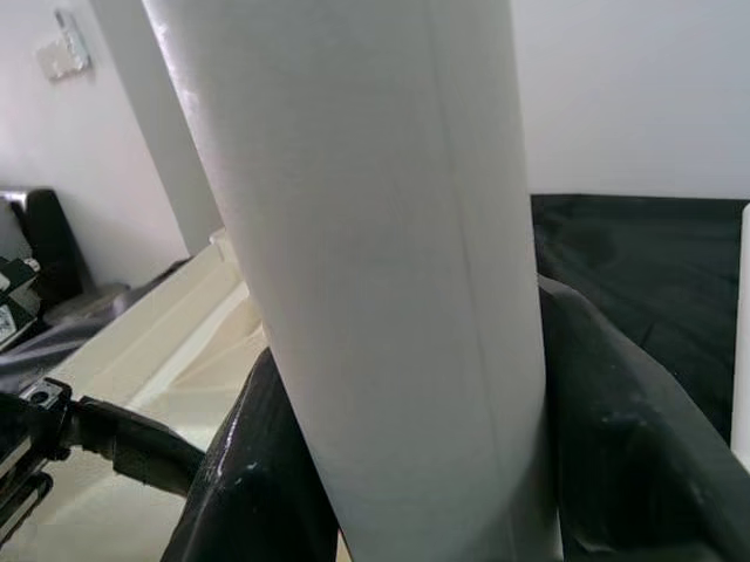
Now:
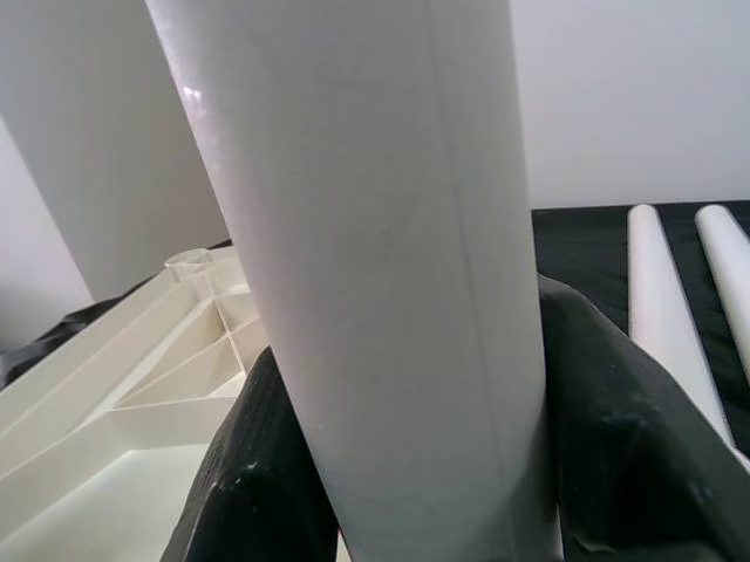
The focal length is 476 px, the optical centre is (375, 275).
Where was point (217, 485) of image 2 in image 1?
on the gripper
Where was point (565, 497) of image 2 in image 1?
on the gripper
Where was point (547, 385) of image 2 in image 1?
on the gripper
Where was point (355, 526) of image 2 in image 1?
on the gripper
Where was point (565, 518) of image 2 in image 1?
on the gripper
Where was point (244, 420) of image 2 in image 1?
on the gripper
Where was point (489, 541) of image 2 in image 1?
on the gripper
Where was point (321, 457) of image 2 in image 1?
on the gripper
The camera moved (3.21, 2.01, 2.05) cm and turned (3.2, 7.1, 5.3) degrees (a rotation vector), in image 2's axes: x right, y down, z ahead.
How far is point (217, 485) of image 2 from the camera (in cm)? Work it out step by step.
Match in image 1: it moves with the camera, so can't triangulate
Estimated depth ≈ 5.5 cm
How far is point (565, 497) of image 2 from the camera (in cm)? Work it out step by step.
Match in image 1: it moves with the camera, so can't triangulate
Estimated depth ≈ 6.1 cm
